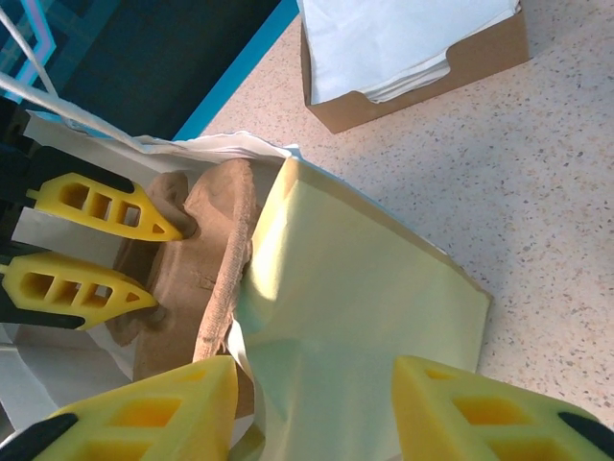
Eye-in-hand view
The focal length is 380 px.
Along the line the hand is pointing, how far ahead of the fingertips does the carrier at x=206, y=250 lie? Measure in centimetres. No need to be exact. Just the number.
9

So is the carrier at x=206, y=250 left of the fingers, or right of them?
left

